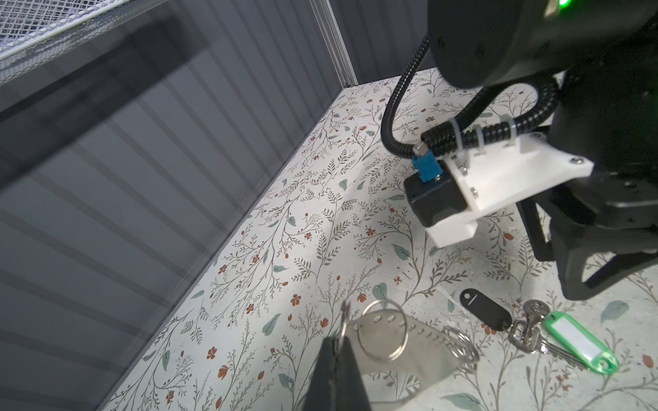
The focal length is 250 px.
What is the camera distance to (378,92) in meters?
0.66

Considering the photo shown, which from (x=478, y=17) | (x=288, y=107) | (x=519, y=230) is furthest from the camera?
(x=288, y=107)

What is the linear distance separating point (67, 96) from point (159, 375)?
1.320 feet

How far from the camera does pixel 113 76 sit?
400mm

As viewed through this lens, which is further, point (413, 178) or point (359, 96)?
point (359, 96)

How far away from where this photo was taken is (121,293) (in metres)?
0.43

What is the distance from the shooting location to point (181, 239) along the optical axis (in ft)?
1.63

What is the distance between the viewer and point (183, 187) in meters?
0.49

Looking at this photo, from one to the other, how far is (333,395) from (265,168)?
606mm

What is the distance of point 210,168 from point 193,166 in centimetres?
3.4

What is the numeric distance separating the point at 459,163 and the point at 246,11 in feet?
2.02

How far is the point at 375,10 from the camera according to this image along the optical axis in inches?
26.01

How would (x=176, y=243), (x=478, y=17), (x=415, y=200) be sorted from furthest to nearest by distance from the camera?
(x=176, y=243) > (x=415, y=200) > (x=478, y=17)

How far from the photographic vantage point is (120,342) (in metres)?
0.43

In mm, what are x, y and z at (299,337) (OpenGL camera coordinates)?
(-37, -158, -316)

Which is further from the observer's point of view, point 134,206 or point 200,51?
point 200,51

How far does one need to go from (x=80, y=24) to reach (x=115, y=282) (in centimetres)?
34.9

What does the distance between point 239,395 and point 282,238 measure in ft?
0.73

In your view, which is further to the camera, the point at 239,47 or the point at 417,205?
the point at 239,47

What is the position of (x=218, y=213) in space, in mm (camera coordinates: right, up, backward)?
(-241, -17, -552)

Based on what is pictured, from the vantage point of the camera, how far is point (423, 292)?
284 mm

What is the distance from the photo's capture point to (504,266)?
0.26m

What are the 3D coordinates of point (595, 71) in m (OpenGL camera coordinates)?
(0.125, 0.059, -0.115)
